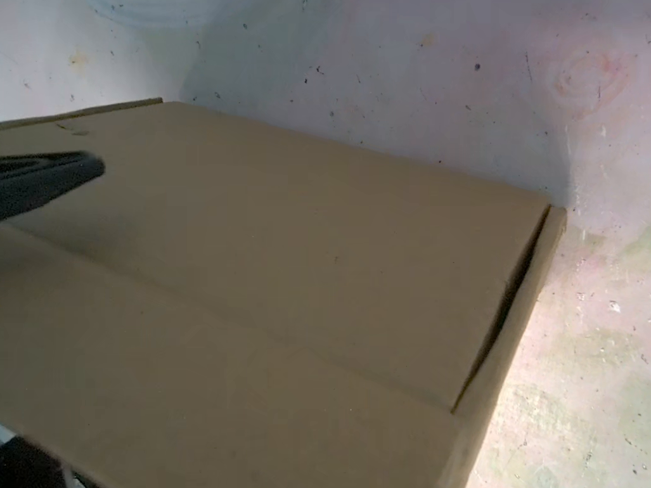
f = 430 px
Query: From the camera, how far is pixel (x=324, y=28) (inches)? Round it.
Result: I'd say 11 inches.
Query: Using depth, how far is pixel (x=83, y=19) from pixel (x=61, y=12) (inches)? Round it.
Result: Close to 1 inch.
Query: How far away does pixel (x=44, y=173) sit from the point where this was shot (inches)? Round it.
Result: That's 6 inches.
Query: how far behind pixel (x=302, y=63), depth-wise, is pixel (x=61, y=12) (inches)? Round it.
Result: Approximately 5 inches.
Query: Given pixel (x=359, y=9) and pixel (x=25, y=317), return the one farther from the camera.
Result: It would be pixel (x=359, y=9).
Query: Tell me the distance between the camera and pixel (x=83, y=19). I need it in inches. Round it.
Result: 16 inches, roughly.
Query: Let me check the distance from pixel (x=324, y=28) to pixel (x=302, y=63). I need it in inches. Round it.
Result: I'd say 1 inch.
